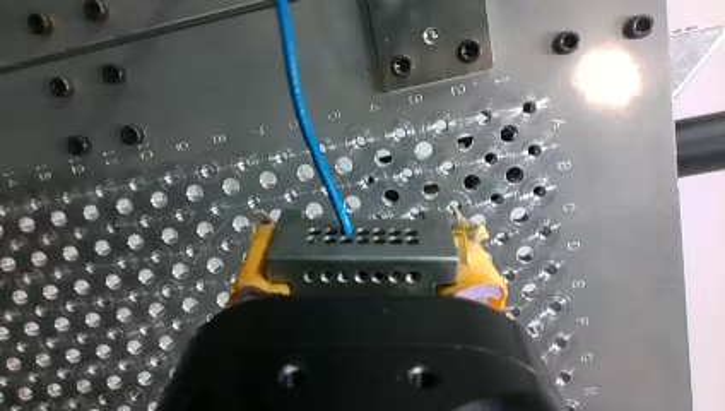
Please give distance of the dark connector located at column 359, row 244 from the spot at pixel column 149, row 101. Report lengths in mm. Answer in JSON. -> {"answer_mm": 195}
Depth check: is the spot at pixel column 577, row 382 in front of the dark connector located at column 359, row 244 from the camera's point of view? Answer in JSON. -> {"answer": false}
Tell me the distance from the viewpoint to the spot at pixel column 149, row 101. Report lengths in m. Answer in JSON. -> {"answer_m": 0.263}
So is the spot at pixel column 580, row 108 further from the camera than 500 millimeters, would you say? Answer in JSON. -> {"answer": false}
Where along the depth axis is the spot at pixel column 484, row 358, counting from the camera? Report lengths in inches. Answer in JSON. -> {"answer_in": 3.0}
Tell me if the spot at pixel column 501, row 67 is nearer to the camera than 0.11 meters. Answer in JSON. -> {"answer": false}
